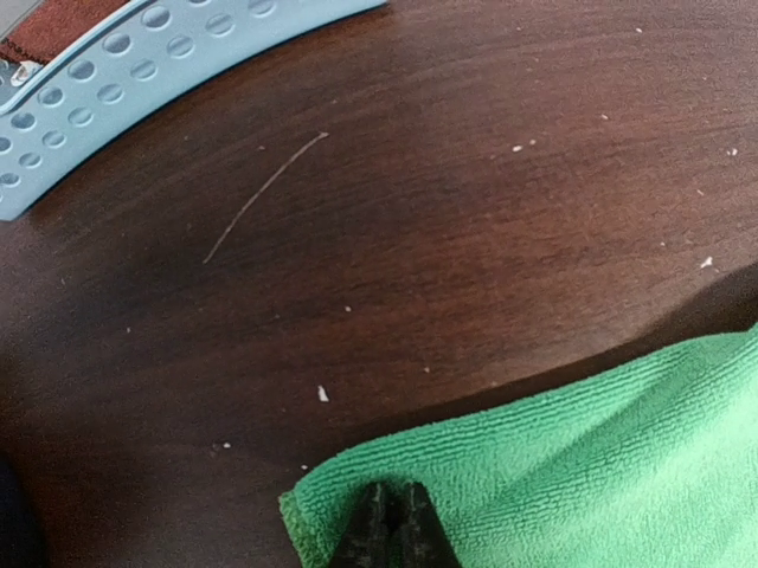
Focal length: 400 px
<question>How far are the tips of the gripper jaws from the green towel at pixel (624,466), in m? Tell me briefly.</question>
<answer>Roughly 0.062 m.</answer>
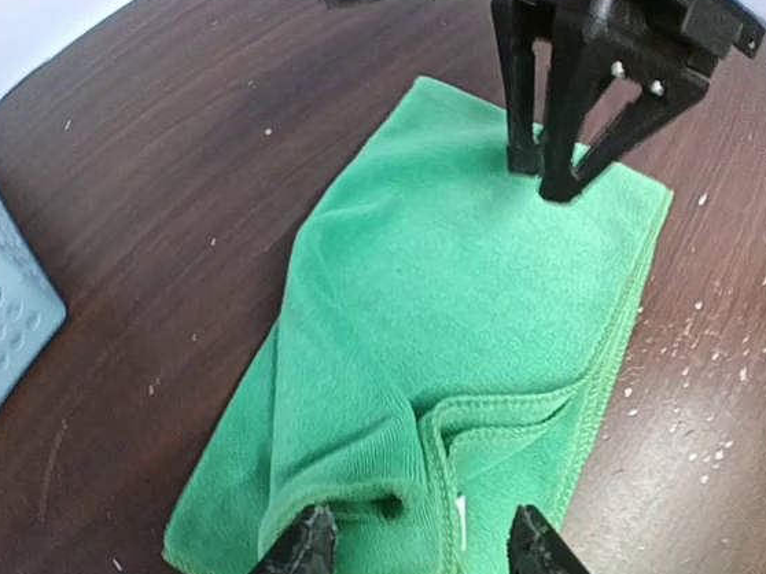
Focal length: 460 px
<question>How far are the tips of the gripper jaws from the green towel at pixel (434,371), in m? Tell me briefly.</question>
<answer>Roughly 0.095 m.</answer>
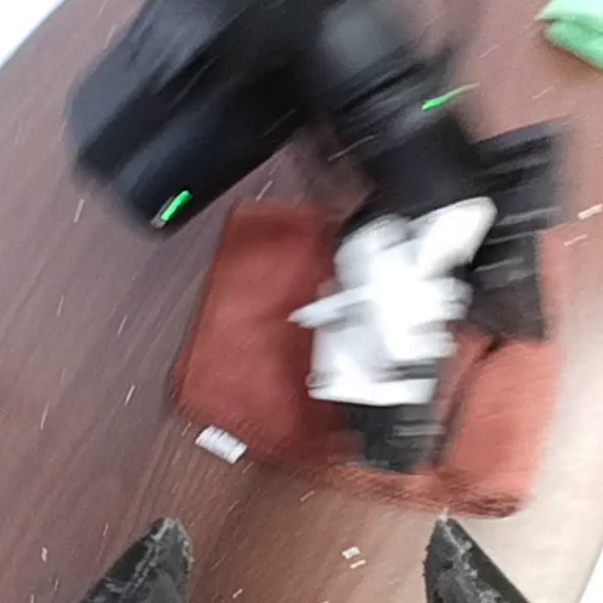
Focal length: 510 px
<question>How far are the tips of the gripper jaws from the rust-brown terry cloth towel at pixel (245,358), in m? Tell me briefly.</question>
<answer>Roughly 0.187 m.</answer>
